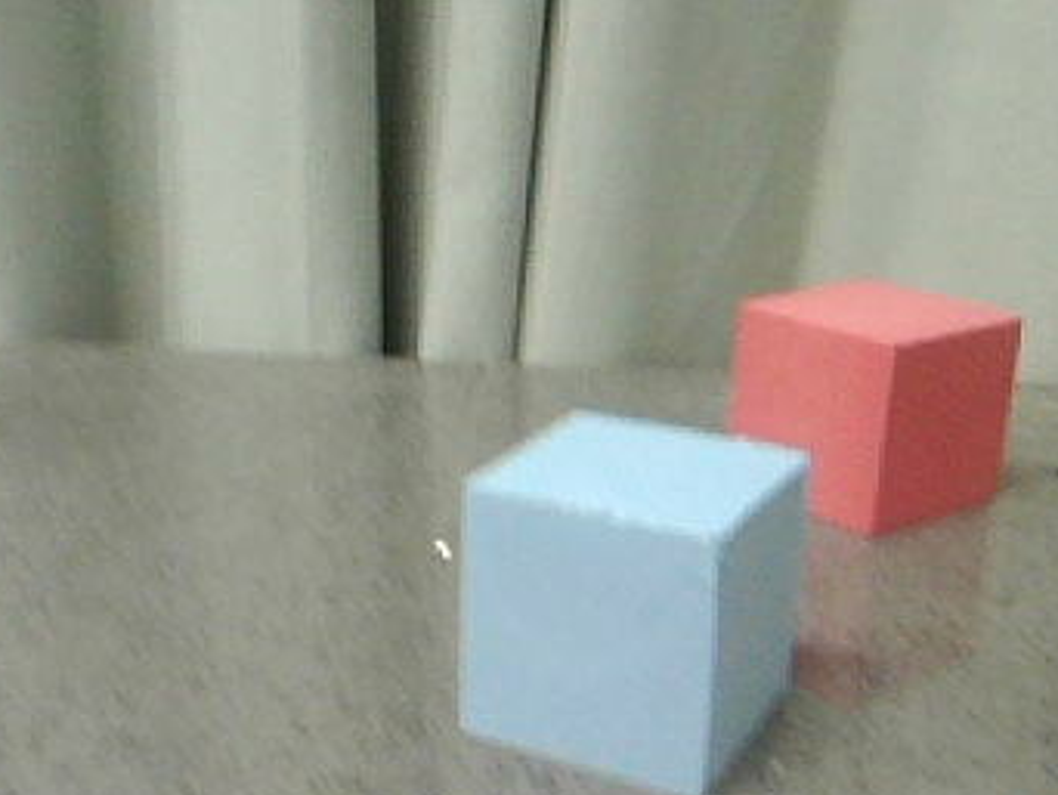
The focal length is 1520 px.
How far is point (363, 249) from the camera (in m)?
0.633
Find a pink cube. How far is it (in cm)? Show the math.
Position in the image: (873, 375)
Endpoints: (734, 388), (1007, 426)
Size in the image = √((1007 − 734)² + (426 − 388)²) = 276 px
Physical size ≈ 8.4 cm
Distance from the camera = focal length × physical size / size in the image = 1520 × 8.4 / 276 = 46.3 cm
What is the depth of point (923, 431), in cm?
45.7
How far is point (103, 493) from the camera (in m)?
0.491
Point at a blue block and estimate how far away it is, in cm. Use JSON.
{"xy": [632, 552], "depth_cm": 31.6}
